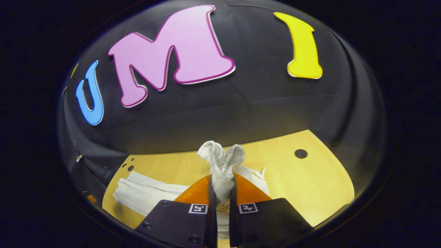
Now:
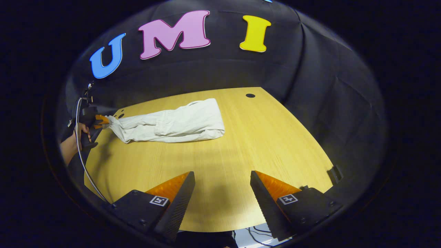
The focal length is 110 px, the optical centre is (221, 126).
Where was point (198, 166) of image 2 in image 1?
out of view
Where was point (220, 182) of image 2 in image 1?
out of view
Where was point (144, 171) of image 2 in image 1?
out of view
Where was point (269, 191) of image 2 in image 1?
on the gripper
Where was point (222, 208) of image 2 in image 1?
out of view
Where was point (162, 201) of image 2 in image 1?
on the gripper
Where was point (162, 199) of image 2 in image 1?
on the gripper
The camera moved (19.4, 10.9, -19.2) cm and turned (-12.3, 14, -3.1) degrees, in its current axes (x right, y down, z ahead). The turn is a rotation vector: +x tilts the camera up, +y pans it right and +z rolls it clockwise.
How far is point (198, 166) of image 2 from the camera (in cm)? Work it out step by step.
Match in image 1: out of view, so can't triangulate
Depth: about 29.1 cm
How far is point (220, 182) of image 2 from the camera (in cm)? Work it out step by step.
Match in image 1: out of view, so can't triangulate
Depth: about 25.1 cm
